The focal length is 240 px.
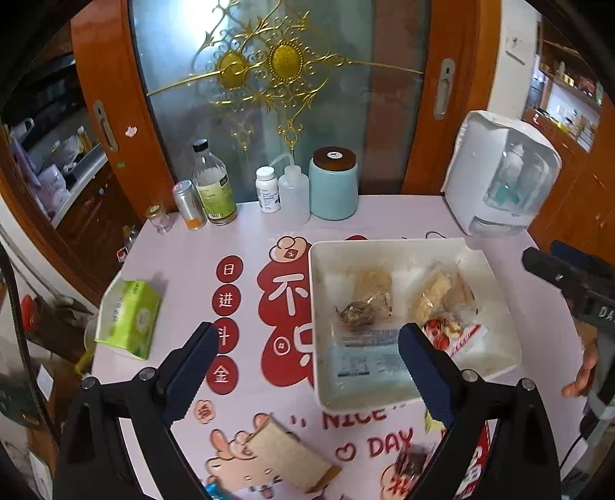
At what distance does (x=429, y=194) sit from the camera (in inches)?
23.55

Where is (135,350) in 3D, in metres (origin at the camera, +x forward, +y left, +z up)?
(0.296, 0.282, -0.149)

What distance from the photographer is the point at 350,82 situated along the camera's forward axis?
38.1 centimetres

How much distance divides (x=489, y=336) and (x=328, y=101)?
54.9 cm

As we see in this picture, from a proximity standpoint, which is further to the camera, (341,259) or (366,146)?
(366,146)

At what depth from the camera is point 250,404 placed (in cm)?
29.2

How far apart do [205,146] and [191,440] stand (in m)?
0.506

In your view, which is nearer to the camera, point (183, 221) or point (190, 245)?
point (190, 245)

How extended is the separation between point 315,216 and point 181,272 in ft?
1.034

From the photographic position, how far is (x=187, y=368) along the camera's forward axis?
0.251ft

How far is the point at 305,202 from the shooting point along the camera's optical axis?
0.478 m

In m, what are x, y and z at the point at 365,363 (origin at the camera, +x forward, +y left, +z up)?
(0.293, -0.081, -0.139)

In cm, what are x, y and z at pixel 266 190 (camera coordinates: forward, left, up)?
(48.1, 8.2, 14.9)

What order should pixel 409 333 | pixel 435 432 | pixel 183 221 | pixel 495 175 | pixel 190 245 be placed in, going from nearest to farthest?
pixel 409 333 → pixel 435 432 → pixel 495 175 → pixel 190 245 → pixel 183 221

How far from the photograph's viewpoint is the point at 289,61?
0.331m

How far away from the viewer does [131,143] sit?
39.6cm

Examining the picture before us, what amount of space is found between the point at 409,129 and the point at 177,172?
0.577m

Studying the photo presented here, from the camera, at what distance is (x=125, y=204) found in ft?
3.971

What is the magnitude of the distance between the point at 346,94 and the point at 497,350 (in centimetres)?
56.5

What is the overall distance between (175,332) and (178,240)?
0.227m

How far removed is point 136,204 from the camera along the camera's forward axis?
55.1 centimetres

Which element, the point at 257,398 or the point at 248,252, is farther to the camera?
the point at 248,252

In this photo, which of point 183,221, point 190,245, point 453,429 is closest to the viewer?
point 453,429
